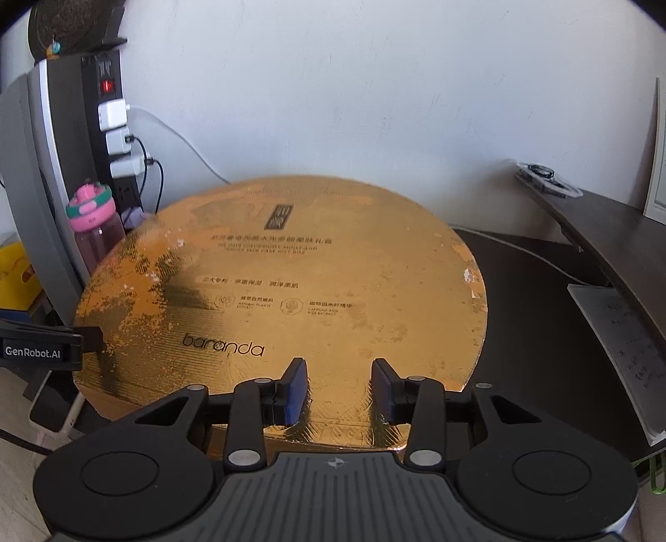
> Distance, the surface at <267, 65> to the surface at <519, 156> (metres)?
Approx. 0.451m
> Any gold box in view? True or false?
True
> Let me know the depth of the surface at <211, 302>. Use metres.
Approx. 0.184m
